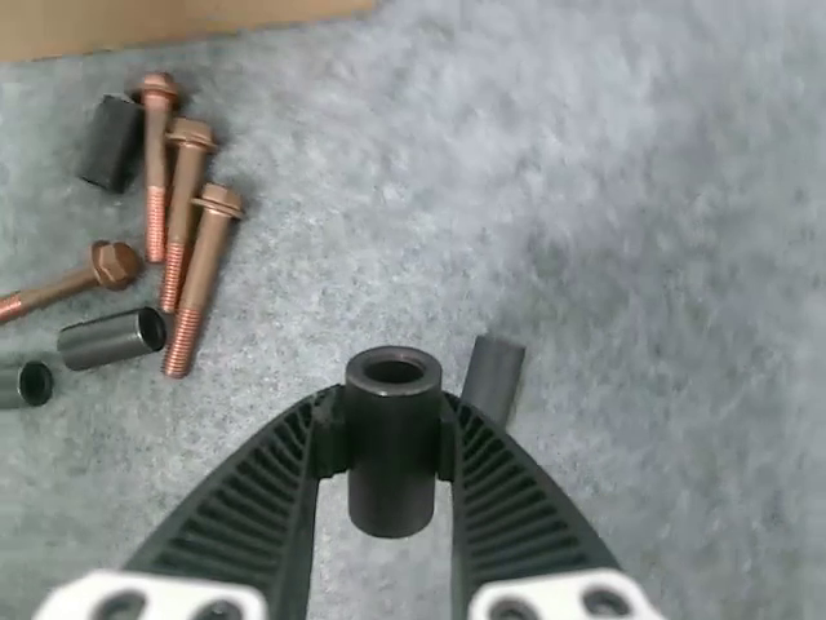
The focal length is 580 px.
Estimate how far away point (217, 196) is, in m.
0.218
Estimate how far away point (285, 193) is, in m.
0.231
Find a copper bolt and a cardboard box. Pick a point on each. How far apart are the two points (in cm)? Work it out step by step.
Copper bolt: at (220, 200), depth ~ 21.8 cm
Cardboard box: at (39, 29), depth ~ 22.0 cm
Gap across the image ~ 9.6 cm
Depth gap = 22.0 - 21.8 = 0.2 cm
Total distance = sqrt(gap across the image**2 + depth gap**2) = sqrt(9.6**2 + 0.2**2) = 9.6 cm
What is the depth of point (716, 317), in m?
0.204
